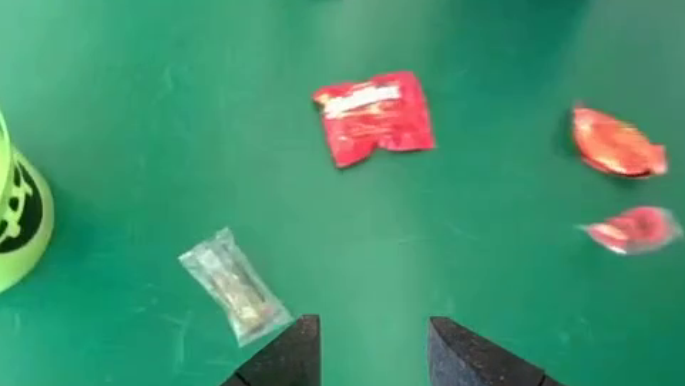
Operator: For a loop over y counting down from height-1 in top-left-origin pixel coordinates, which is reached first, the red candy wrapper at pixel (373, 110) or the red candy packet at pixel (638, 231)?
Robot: the red candy packet
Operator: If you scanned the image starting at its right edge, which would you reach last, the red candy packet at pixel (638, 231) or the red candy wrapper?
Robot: the red candy wrapper
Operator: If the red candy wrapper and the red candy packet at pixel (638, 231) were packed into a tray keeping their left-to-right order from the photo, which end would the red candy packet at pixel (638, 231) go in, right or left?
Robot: right
